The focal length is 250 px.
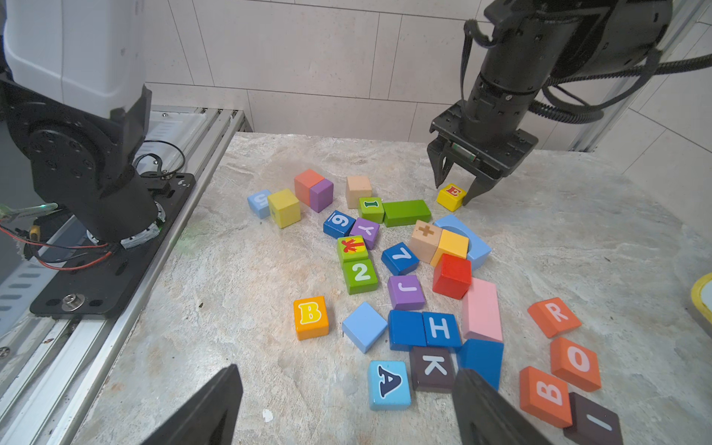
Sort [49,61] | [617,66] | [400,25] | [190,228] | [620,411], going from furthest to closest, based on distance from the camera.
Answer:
[400,25] > [190,228] > [617,66] > [620,411] > [49,61]

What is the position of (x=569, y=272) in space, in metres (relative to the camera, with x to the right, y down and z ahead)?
(0.257, 0.058, 0.313)

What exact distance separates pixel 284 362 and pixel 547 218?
404 mm

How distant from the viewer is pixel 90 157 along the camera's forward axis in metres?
0.19

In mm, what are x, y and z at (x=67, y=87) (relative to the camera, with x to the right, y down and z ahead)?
(-191, -84, 163)

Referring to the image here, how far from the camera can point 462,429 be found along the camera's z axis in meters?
0.09

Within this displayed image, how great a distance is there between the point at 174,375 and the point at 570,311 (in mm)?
373

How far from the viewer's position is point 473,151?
11.33 inches

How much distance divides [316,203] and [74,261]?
25.9 centimetres

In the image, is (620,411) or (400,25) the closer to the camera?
(620,411)

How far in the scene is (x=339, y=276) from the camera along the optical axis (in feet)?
0.91

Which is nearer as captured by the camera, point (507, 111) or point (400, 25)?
point (507, 111)

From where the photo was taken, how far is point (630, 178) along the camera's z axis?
47.7cm

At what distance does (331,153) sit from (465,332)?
1.116ft

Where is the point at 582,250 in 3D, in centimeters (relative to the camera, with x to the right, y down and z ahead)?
(29.8, 3.5, 34.3)

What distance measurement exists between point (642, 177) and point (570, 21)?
0.42 metres

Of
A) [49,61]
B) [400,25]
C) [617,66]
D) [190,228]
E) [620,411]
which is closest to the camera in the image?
[49,61]

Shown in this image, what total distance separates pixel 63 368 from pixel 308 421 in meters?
0.21

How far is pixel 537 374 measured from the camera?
0.21 metres

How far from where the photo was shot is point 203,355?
0.688 ft

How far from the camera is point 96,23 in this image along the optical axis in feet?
0.53

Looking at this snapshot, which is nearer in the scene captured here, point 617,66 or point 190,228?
point 617,66

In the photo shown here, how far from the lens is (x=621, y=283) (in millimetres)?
309
